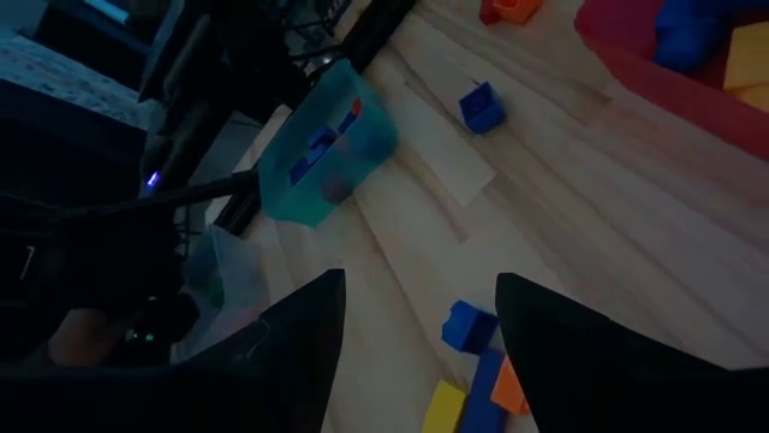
Would `dist(the orange square block at x=508, y=397) < dist(the small blue block at x=482, y=106)` evaluate to true, with dist measured from the camera? Answer: yes
Which side of the photo is the orange square block at x=508, y=397 on, right or left? Answer: right
Would pushing the small blue block at x=482, y=106 toward the gripper mean moving it leftward in the camera's view? Answer: yes
